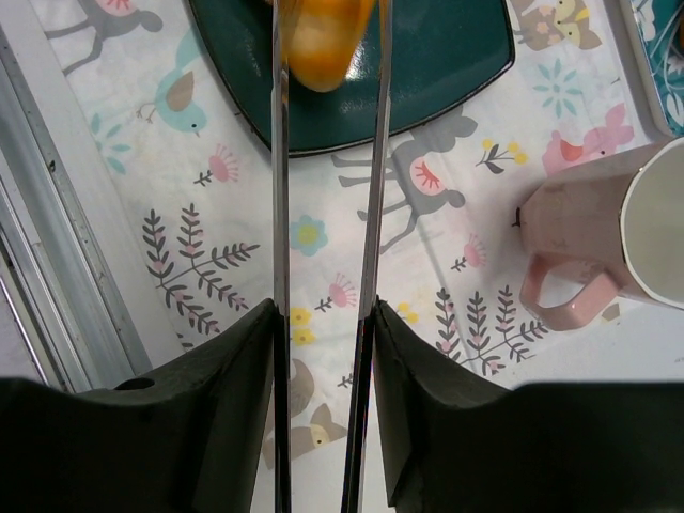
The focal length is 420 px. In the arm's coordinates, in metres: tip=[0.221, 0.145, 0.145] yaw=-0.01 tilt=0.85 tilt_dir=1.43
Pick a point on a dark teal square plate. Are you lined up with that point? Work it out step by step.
Dark teal square plate: at (452, 43)
Going straight down, the gripper lands at: (303, 278)
Offset right in the picture: about 0.090 m
Offset up in the picture: about 0.150 m
Picture right, in the arm's axes = (cos(yaw), sin(yaw)) = (cos(-0.01), sin(-0.01)) = (1.000, -0.010)
Picture up, in the arm's axes = (-sin(yaw), cos(yaw)) = (0.010, 1.000)
Move = offset right * picture right + offset up * picture up = 0.090 * (1.000, -0.010) + 0.150 * (0.010, 1.000) = (0.091, 0.149) m
Target = tip + move = (0.221, 0.145) + (0.091, 0.149) = (0.312, 0.294) m
Length of the move = sqrt(0.091^2 + 0.149^2) = 0.175 m
Lined up (within 0.02 m)? 0.175 >= 0.02, so no
